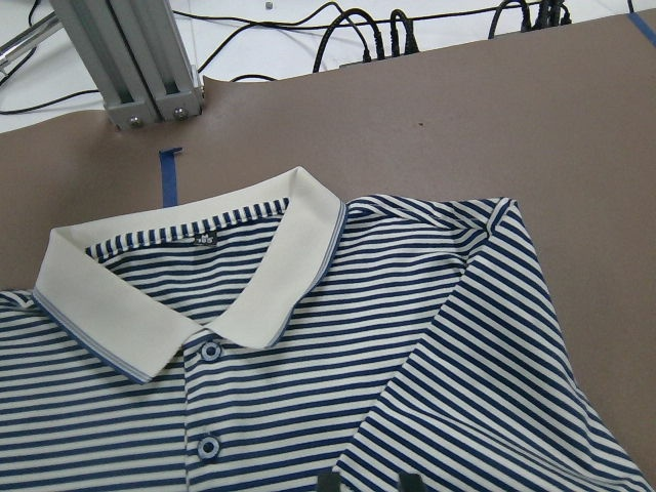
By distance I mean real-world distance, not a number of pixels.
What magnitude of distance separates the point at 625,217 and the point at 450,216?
112 mm

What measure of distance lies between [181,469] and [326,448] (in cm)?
7.2

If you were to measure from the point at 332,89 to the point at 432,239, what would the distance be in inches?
6.14

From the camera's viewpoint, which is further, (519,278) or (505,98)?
(505,98)

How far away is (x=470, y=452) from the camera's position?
0.225m

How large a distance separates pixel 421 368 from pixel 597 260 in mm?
131

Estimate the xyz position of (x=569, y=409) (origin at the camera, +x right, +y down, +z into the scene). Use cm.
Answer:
(11.6, 8.0, 22.9)

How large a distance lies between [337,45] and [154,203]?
1.119ft

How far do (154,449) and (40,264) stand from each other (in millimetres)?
147

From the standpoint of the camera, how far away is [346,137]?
348 mm

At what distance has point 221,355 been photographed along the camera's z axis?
0.858ft

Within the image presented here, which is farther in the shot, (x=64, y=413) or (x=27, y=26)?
(x=27, y=26)

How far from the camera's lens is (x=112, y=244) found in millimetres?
293

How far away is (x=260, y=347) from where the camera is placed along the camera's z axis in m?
0.252

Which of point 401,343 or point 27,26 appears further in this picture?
point 27,26

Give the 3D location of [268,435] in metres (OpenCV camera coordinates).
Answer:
(-0.031, 0.097, 0.241)

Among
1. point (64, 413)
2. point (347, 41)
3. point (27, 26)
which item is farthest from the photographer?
point (27, 26)

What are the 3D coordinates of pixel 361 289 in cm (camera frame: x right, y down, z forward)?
(1.9, 2.7, 28.2)

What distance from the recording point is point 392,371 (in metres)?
0.256

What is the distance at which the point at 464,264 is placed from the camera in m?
0.285

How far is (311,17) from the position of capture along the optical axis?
0.598 metres

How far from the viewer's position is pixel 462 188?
0.319 meters

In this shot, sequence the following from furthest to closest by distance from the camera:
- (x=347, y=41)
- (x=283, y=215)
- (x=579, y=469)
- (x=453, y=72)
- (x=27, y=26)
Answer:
(x=27, y=26) → (x=347, y=41) → (x=453, y=72) → (x=283, y=215) → (x=579, y=469)
